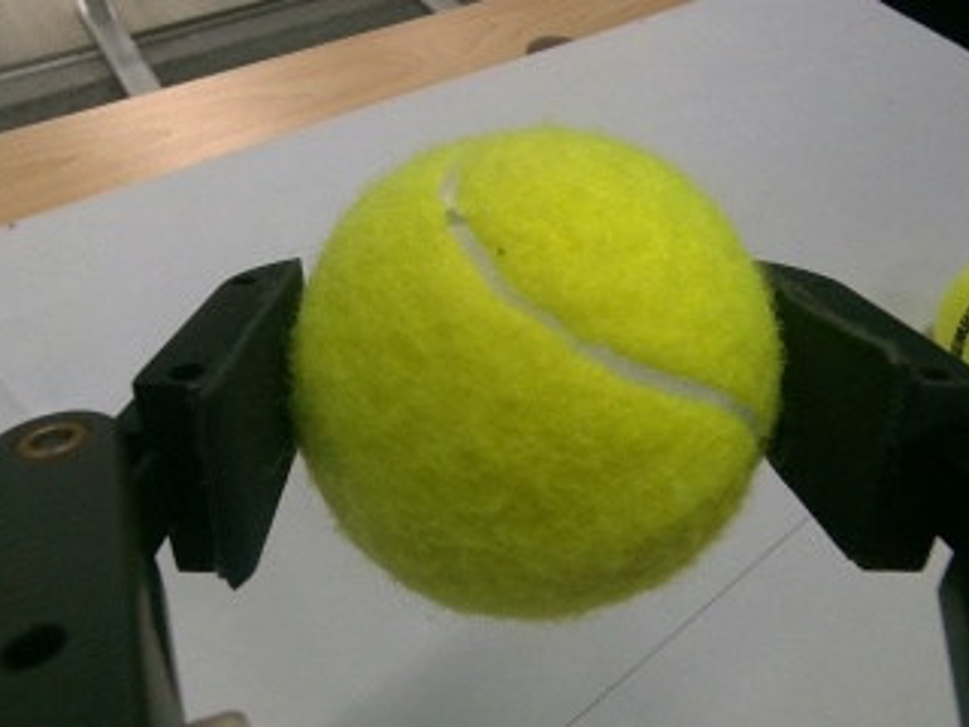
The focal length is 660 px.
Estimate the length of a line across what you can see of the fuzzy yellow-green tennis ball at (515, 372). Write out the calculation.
Real size ≈ 6.6 cm
Endpoints: (295, 372), (779, 372)
Size in pixels = 779 - 295 = 484 px
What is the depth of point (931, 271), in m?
0.334
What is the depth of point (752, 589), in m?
0.229
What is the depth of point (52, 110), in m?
1.391
